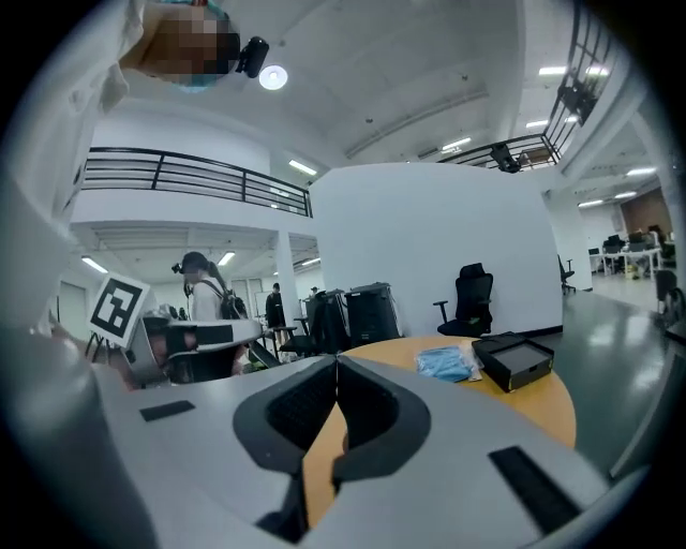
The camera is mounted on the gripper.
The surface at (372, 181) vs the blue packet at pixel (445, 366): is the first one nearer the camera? no
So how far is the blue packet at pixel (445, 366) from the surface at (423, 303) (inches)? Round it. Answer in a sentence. The distance separating the blue packet at pixel (445, 366) and the surface at (423, 303) is roughly 69 inches.
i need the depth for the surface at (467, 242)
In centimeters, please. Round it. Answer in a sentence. The range from the camera to the surface at (467, 242) is 170 centimeters.
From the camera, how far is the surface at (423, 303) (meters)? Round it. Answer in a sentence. From the lens, the surface at (423, 303) is about 2.07 meters away.
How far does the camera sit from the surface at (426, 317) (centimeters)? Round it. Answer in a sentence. The surface at (426, 317) is at a depth of 205 centimeters.
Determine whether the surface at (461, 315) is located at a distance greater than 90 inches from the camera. no
